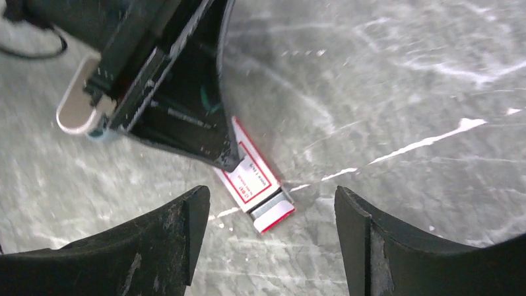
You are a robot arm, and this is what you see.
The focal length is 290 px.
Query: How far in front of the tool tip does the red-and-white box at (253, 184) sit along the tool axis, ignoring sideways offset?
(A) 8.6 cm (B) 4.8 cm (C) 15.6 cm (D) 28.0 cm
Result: (B)
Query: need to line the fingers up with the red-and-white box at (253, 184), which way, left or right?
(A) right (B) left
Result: (B)
